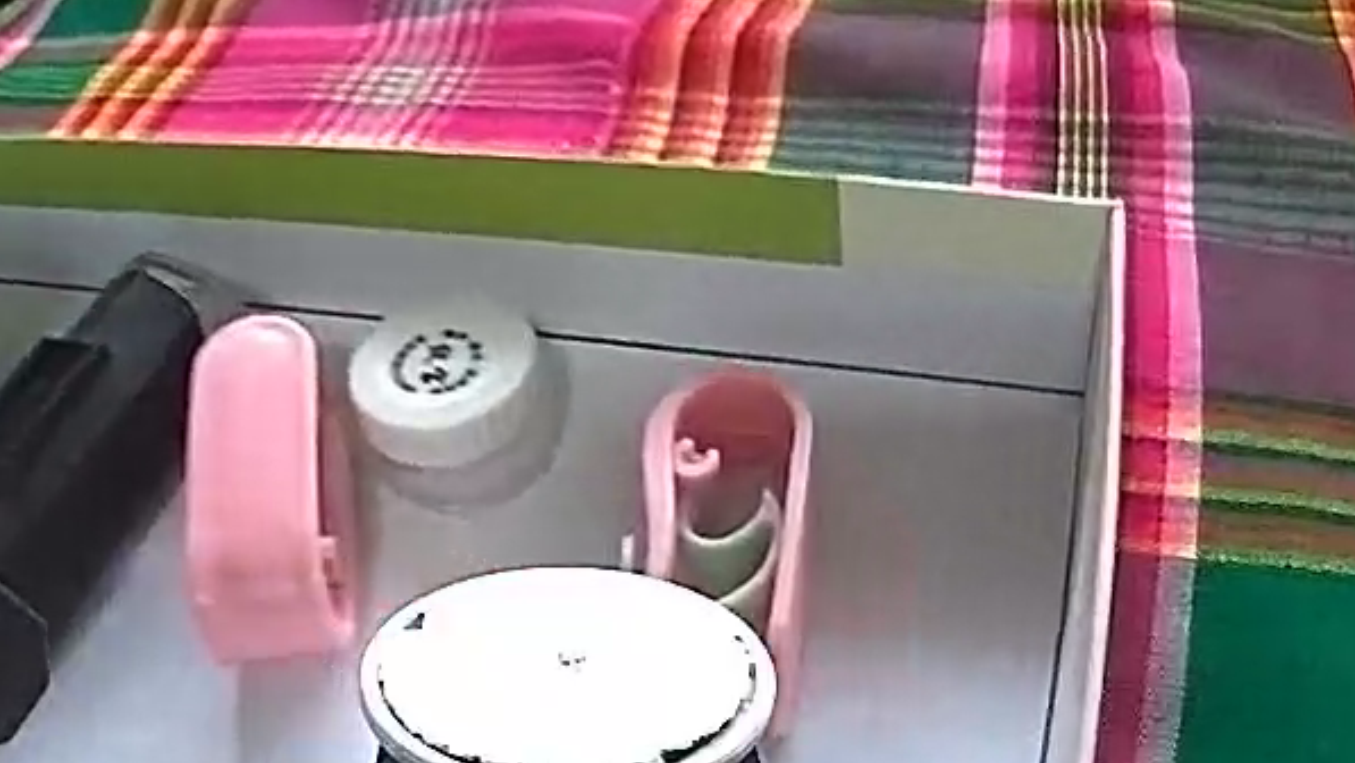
**Question:** Which image direction, left or right, takes a centred tool away from the pink clip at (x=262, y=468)?
**Answer:** Right.

**Question:** For the pink clip to come early in a sideways sweep across the picture, which side should the sweep start on, right or left?
**Answer:** Left.

